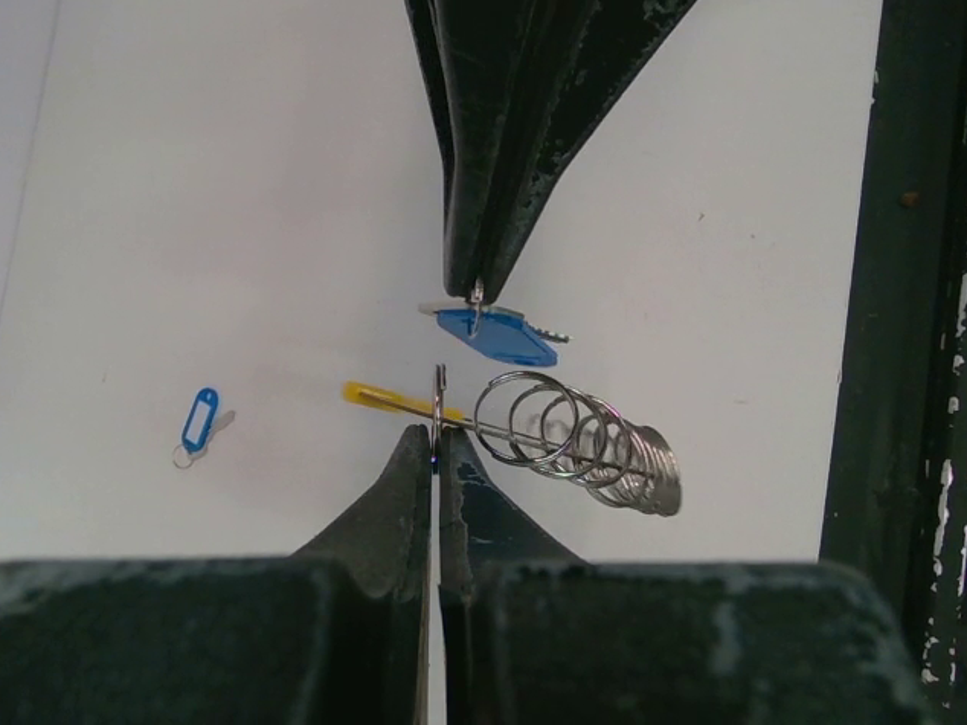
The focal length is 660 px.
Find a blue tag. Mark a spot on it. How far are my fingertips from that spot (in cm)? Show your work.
Where the fingertips would meet: at (436, 440), depth ≈ 14.9 cm
Blue tag: at (195, 434), depth ≈ 48.2 cm
Ahead = object depth - fingertip depth = 48.2 - 14.9 = 33.3 cm
Right of the fingertips ≈ -18.1 cm
Down from the fingertips ≈ 3.4 cm
Straight-line distance = √(ahead² + right² + down²) = √(33.3² + (-18.1)² + 3.4²) = 38.1 cm
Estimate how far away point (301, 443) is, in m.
0.44
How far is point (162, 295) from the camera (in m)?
0.52
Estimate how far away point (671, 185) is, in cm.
34.2
